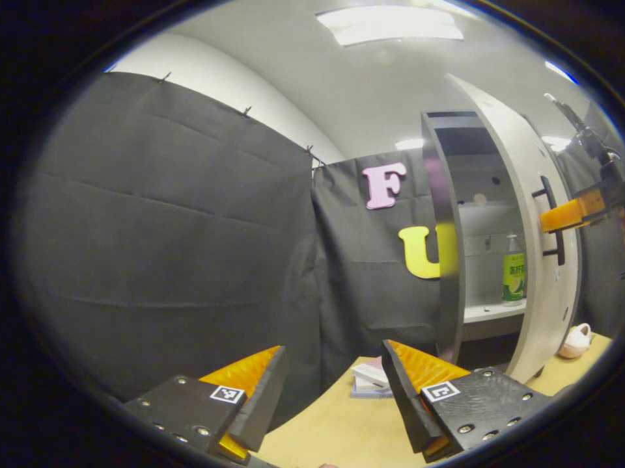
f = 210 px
[request] How far is it from the point at column 318, row 221 over to the point at column 265, row 112 (m)? Format: JSON
[reply] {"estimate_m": 1.66}
[request] Could you estimate how far the point at column 277, row 244 is from the camera (m)? Format: JSON
[reply] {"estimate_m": 1.07}
[request] Which object has the greater depth, the point at column 265, row 112 or the point at column 390, row 253? Format: JSON
[reply] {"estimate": "point at column 265, row 112"}
[request] How much is the distance from the point at column 277, row 244 to the point at column 294, row 233 (m)? Format: JSON
[reply] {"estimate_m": 0.18}
